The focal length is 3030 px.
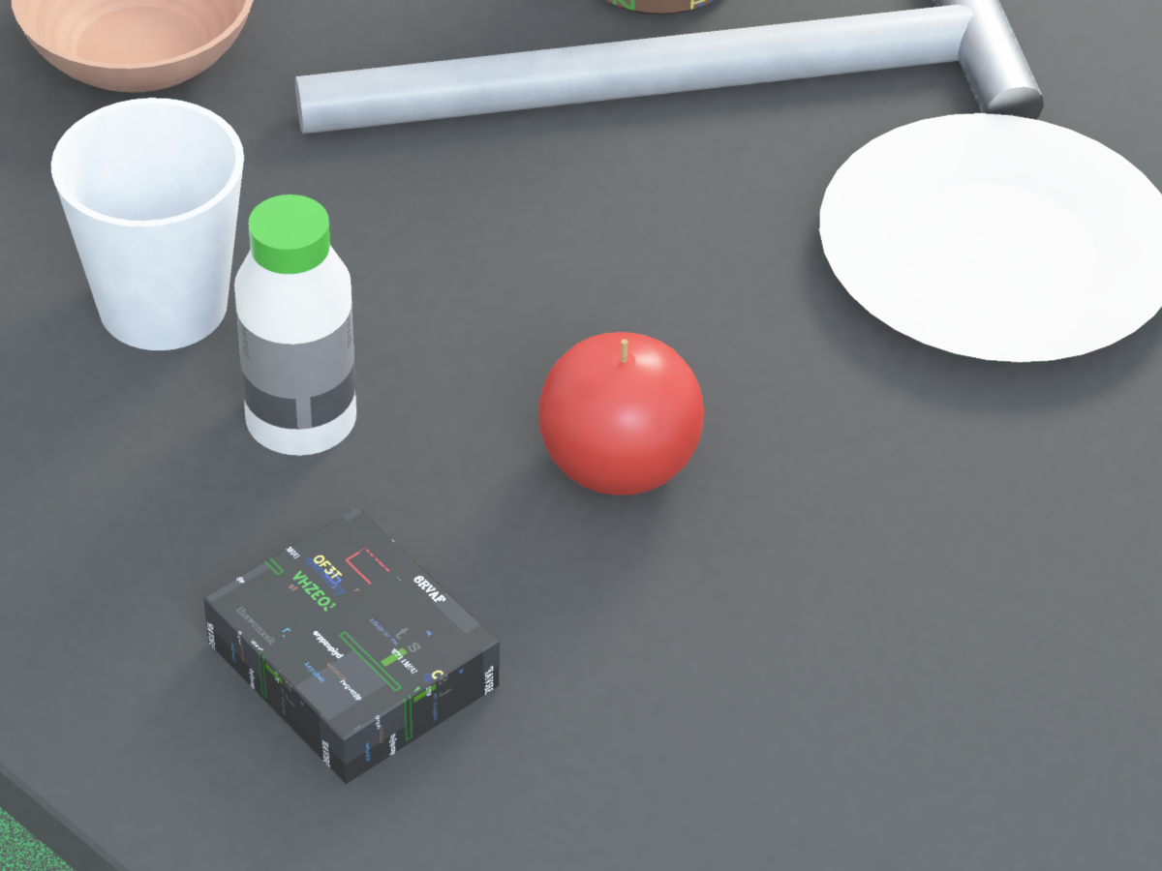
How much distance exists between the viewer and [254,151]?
132.0 cm

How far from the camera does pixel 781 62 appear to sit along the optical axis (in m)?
1.343

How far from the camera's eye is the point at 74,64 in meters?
1.306

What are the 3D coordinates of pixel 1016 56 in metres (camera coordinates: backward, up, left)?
(-1.337, 0.167, -0.192)

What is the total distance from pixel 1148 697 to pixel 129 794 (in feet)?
1.234

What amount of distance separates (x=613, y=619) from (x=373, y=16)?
37.0 cm

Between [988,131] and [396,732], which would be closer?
[396,732]

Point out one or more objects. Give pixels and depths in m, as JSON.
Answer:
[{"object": "cup", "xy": [153, 180], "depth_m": 1.242}, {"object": "bowl", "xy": [132, 38], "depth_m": 1.364}]

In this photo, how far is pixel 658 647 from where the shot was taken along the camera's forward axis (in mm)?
1137

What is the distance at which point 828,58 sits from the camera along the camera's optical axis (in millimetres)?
1346

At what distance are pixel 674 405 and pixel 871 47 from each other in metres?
0.269

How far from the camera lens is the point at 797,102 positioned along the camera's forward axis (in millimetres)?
1351

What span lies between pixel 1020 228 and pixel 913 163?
0.181 ft

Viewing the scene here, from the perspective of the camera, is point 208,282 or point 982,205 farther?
point 982,205

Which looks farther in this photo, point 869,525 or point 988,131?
point 988,131

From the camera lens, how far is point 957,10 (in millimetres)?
1358

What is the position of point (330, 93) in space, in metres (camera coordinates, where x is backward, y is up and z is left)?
(-1.312, 0.148, 0.108)

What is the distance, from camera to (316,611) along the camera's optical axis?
110.9 centimetres
